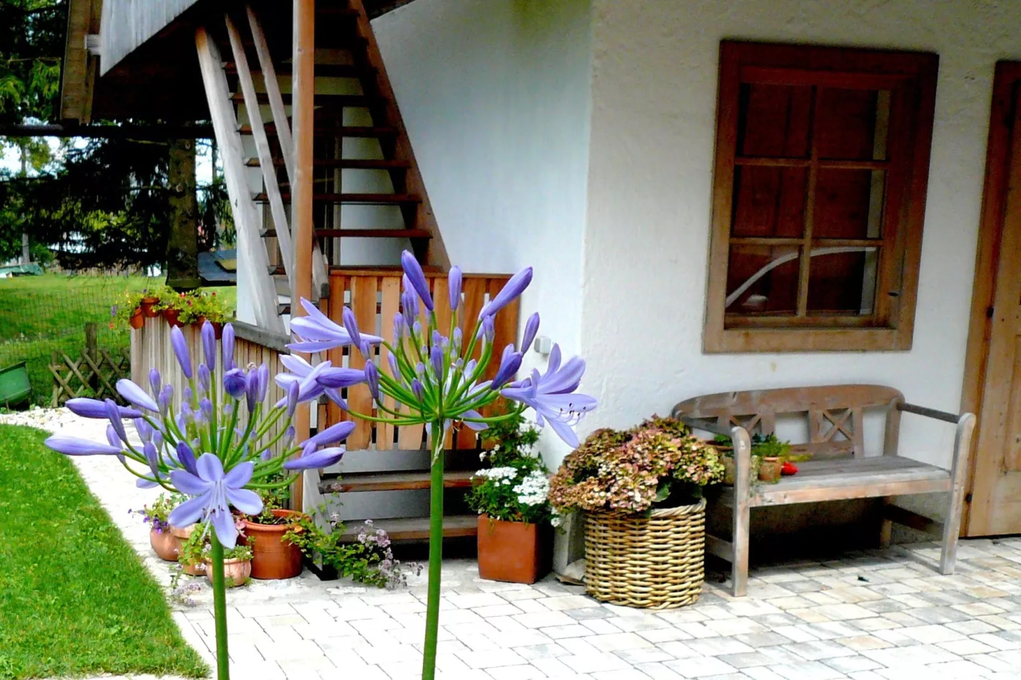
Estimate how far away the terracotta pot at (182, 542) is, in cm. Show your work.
Endpoints: (182, 528), (195, 576)
Actual size ≈ 25.4 cm
Size in pixels = √((195 − 182)² + (576 − 528)²) = 50 px
Focal length ≈ 1100 px
Depth = focal length × actual size / size in pixels = 1100 × 25.4 / 50 = 558.8 cm
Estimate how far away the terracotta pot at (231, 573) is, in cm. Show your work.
Endpoints: (206, 572), (250, 572)
Actual size ≈ 22.0 cm
Size in pixels = 250 − 206 = 44 px
Depth = focal length × actual size / size in pixels = 1100 × 22.0 / 44 = 550.0 cm
